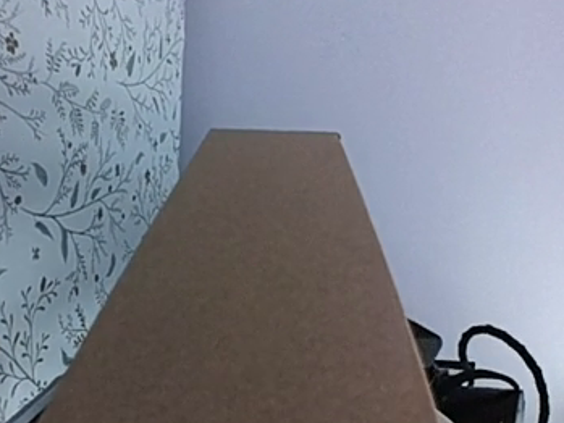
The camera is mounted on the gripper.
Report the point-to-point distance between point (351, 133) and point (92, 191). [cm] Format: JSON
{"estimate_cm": 43.6}
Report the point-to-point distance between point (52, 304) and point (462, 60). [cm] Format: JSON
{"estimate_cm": 65.8}
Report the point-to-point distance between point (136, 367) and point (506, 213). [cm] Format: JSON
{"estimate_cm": 80.3}
